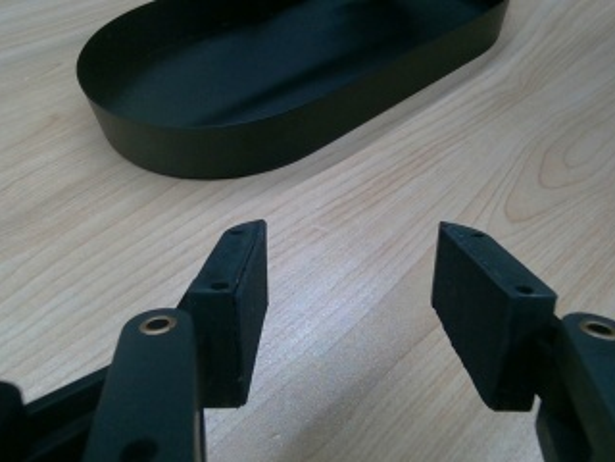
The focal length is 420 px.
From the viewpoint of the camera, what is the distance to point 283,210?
0.622ft

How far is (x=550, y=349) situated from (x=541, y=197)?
0.458 ft

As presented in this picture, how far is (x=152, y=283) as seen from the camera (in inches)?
6.57

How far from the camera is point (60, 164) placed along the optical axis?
0.701ft

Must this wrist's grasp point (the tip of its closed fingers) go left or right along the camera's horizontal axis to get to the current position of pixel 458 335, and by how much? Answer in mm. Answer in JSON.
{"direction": "right", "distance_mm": 22}

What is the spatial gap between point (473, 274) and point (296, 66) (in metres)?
0.218

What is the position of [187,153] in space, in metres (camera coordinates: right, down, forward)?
(-0.055, -0.036, 0.191)

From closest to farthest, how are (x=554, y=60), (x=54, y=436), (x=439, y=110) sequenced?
(x=54, y=436)
(x=439, y=110)
(x=554, y=60)

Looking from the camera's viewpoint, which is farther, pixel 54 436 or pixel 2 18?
pixel 2 18

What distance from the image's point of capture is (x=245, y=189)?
0.652 feet

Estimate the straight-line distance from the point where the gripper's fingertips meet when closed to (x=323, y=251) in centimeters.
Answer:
6.1

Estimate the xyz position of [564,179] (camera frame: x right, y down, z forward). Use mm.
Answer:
(121, -24, 195)

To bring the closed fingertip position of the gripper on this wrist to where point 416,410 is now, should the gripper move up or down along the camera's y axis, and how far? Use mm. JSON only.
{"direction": "down", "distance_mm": 50}

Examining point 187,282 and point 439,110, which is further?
point 439,110

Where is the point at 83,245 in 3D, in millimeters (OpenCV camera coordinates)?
(-96, 6, 180)

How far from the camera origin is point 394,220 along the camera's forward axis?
0.183 m

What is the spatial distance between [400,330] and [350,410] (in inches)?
1.34

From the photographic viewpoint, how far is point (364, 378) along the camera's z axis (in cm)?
14.0

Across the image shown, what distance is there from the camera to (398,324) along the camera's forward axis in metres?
0.152

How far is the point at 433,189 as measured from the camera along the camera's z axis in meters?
0.194

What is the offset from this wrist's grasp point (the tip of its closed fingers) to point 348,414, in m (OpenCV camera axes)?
(0.003, 0.051, 0.019)

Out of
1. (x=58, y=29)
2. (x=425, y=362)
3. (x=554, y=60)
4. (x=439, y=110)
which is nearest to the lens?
(x=425, y=362)

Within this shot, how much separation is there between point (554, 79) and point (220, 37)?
0.218 metres

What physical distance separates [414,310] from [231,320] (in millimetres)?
98

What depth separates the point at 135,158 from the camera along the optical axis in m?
0.206

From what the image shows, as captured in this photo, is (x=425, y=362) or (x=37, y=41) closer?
(x=425, y=362)

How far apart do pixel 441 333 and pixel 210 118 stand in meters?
0.166
